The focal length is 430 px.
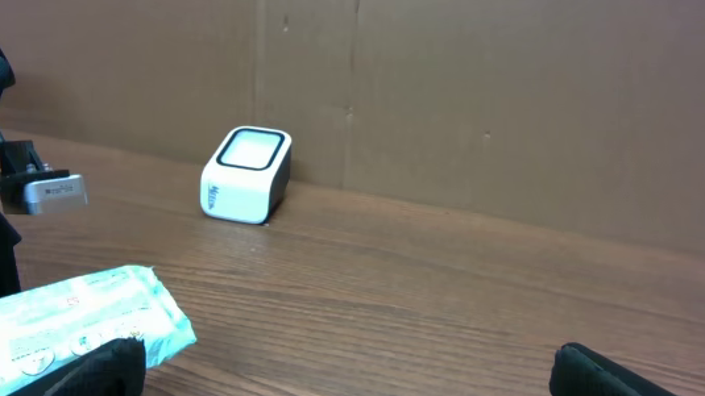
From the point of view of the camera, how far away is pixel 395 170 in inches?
24.57

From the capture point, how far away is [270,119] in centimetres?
64.5

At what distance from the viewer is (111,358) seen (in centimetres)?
8.3

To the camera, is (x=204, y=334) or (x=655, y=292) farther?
(x=655, y=292)

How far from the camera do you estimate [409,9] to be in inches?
21.27

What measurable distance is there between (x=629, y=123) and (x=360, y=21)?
35.9cm

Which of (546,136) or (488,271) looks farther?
(546,136)

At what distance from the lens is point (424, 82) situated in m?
0.568

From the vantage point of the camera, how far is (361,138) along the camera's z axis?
24.36 inches

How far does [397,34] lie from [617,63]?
0.868 ft

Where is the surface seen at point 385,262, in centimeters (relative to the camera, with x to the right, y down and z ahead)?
(3.7, 7.2, 47.7)

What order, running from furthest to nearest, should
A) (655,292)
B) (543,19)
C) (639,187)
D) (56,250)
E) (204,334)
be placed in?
(639,187) > (543,19) > (655,292) > (56,250) > (204,334)

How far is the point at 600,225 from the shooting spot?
57.9 cm

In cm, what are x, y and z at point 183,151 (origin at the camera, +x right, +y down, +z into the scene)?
(-28.0, -7.6, 70.7)

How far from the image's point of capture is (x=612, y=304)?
442mm

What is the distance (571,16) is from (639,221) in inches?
11.08

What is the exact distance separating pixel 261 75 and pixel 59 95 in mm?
388

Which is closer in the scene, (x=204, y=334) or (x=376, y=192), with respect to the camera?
(x=204, y=334)

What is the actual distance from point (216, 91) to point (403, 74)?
0.936ft

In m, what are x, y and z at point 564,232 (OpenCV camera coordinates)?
(0.292, 0.047, 0.587)

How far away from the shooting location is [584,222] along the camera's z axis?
584 millimetres

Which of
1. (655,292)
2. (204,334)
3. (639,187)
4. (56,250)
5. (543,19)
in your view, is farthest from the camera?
(639,187)

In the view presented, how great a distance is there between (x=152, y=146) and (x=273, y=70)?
0.266 meters
